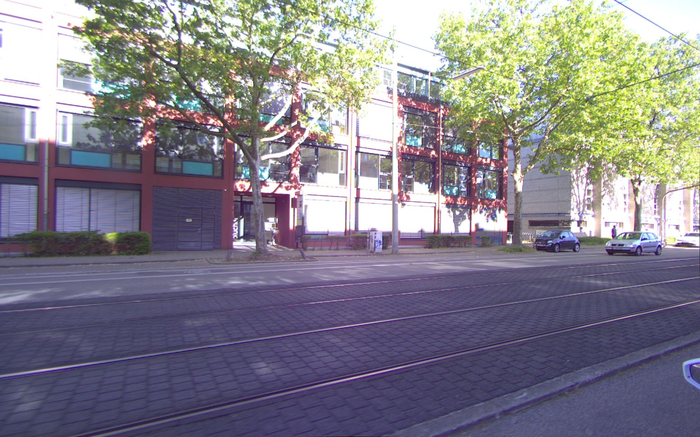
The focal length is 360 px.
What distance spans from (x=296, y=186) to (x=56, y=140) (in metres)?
11.2

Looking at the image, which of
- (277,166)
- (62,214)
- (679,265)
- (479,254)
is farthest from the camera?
(277,166)

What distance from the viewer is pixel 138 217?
56.6 feet

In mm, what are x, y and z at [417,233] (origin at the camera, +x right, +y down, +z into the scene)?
(4710, 885, 25979)

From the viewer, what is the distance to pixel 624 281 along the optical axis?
29.4 ft

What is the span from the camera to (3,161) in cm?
1472

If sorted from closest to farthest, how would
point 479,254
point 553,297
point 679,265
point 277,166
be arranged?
point 553,297
point 679,265
point 479,254
point 277,166

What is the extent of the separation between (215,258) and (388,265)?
673 cm

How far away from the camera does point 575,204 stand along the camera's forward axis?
35919mm

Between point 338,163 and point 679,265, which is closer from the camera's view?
point 679,265

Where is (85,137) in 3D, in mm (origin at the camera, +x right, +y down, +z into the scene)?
(-17323, -5240, 23269)

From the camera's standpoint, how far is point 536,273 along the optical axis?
404 inches

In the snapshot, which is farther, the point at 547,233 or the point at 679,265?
the point at 547,233

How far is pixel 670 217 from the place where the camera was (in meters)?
47.6

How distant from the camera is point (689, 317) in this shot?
5590mm

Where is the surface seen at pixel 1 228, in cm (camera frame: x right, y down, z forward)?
(-1450, 31, 1482)

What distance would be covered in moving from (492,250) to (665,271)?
10395 mm

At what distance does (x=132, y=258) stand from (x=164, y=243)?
4228 mm

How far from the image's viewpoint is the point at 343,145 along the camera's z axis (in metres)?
22.7

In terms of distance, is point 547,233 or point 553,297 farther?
point 547,233

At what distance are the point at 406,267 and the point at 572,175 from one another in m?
31.8

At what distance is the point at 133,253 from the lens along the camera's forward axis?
14.6m

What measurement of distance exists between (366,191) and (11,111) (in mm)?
18971
